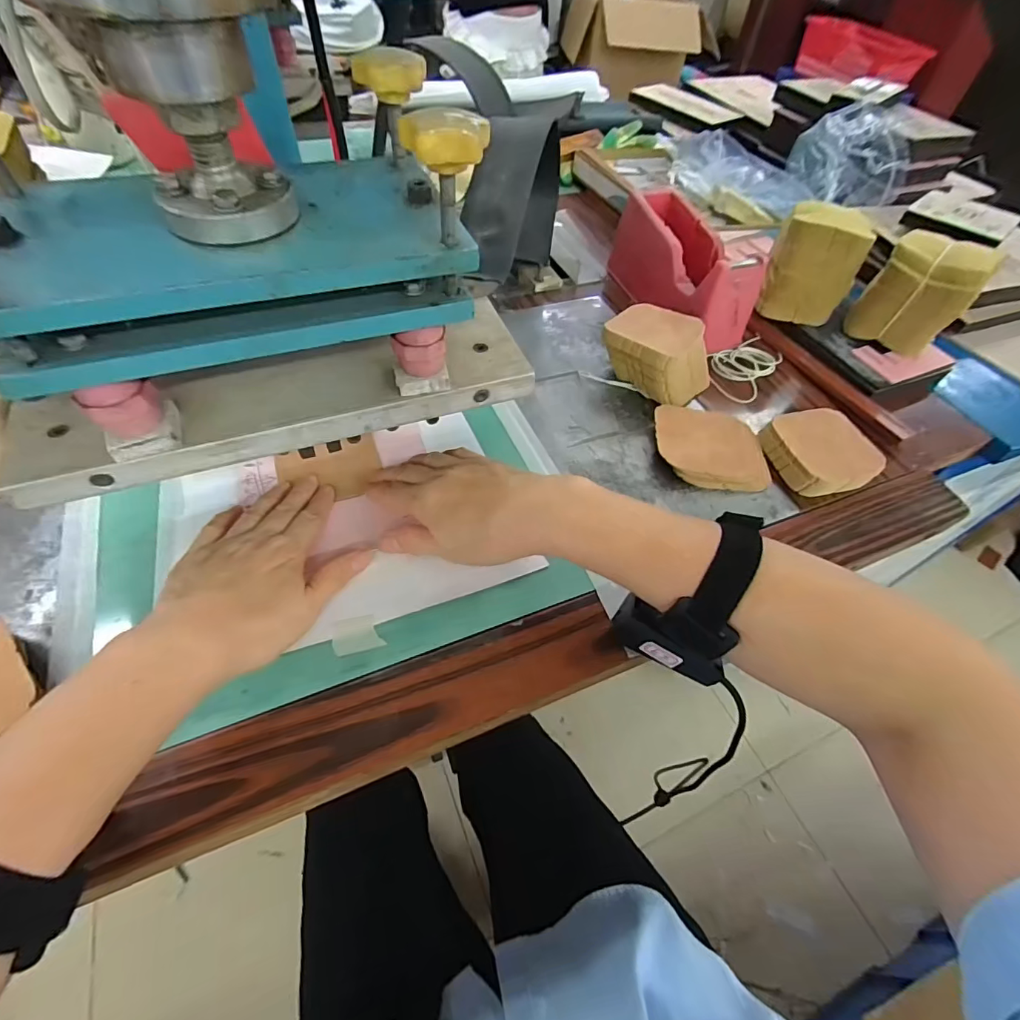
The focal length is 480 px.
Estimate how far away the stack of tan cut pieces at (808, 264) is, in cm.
52.1
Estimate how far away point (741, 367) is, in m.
0.522
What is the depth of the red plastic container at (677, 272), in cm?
55.2
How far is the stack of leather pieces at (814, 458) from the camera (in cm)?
44.1
